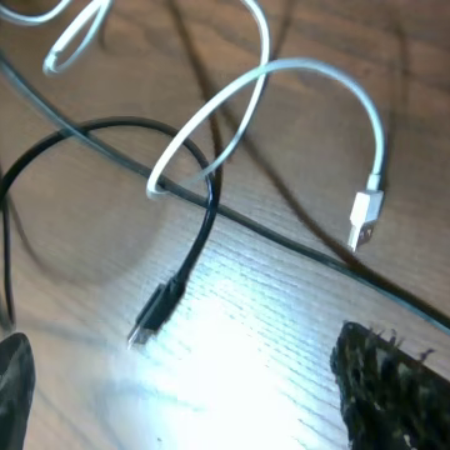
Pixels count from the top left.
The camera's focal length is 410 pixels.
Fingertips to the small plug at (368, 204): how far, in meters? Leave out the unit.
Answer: 0.132
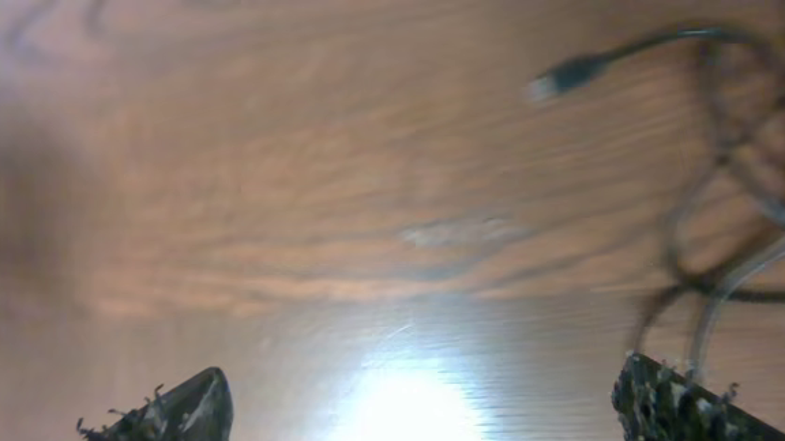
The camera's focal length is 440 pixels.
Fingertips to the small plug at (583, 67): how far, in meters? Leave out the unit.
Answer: 0.256
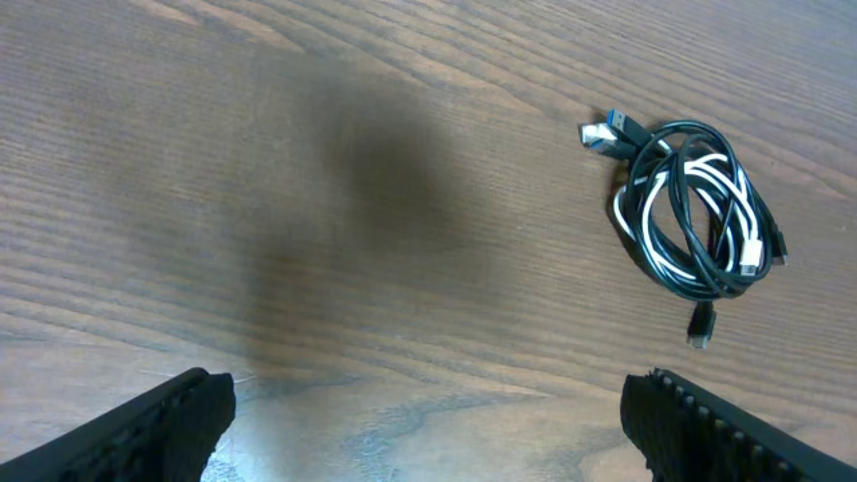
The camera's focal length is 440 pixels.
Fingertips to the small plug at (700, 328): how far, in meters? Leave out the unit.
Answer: 0.258
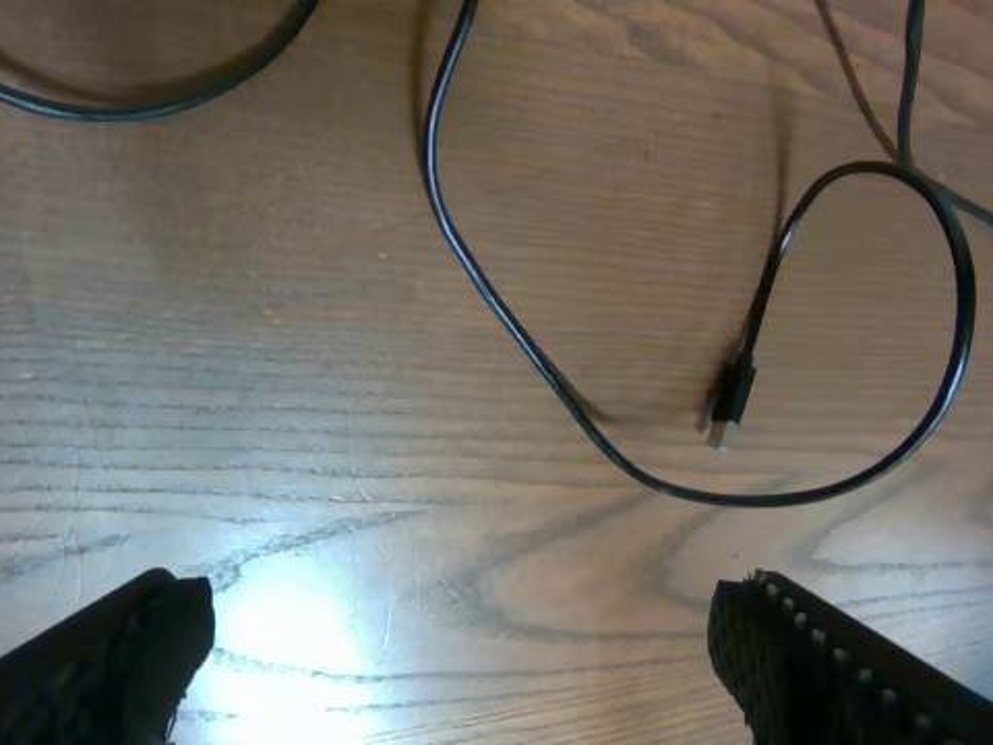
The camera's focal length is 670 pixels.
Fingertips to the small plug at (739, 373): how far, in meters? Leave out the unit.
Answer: 0.249
